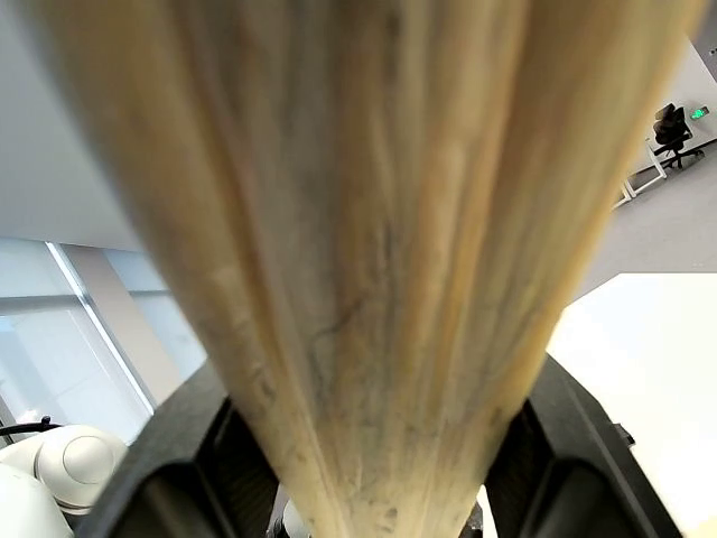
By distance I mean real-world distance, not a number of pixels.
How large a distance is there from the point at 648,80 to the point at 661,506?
0.052 m

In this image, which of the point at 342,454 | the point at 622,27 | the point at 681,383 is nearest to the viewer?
the point at 622,27

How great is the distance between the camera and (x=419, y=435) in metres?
0.059

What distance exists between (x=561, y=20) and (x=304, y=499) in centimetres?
8.6

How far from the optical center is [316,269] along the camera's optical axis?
0.139 ft

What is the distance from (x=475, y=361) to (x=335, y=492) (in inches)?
1.59

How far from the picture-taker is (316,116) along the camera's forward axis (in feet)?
0.111

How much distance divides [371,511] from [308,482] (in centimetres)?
1.5

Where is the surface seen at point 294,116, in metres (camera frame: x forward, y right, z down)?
(0.034, -0.008, -0.017)

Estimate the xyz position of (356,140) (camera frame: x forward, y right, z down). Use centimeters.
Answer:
(3.5, -0.2, -1.5)

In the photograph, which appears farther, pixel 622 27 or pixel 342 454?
pixel 342 454

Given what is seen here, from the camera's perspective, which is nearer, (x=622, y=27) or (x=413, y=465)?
(x=622, y=27)

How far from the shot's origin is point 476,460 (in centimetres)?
6.4

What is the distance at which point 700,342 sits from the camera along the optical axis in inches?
16.64

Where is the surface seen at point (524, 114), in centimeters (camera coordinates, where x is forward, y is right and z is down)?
(3.5, 1.6, -1.8)

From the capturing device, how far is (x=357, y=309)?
0.045m

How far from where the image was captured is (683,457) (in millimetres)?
304

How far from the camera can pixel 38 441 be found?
0.250 meters

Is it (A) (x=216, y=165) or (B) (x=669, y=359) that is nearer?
(A) (x=216, y=165)

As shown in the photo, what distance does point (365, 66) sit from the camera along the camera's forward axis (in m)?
0.032

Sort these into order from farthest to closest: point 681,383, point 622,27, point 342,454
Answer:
1. point 681,383
2. point 342,454
3. point 622,27

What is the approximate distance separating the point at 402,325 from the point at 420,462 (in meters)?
0.032
